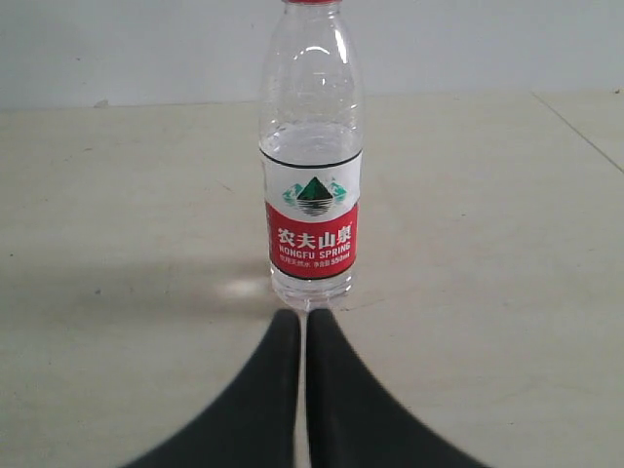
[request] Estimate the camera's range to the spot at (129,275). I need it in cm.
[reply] 38.5 cm
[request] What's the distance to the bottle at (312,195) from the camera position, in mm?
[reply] 279 mm
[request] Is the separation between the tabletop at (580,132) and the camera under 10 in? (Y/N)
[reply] N
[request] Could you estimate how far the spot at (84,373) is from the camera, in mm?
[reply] 312 mm
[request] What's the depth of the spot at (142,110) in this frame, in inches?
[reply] 25.4 in
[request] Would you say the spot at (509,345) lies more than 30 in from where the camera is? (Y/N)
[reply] N
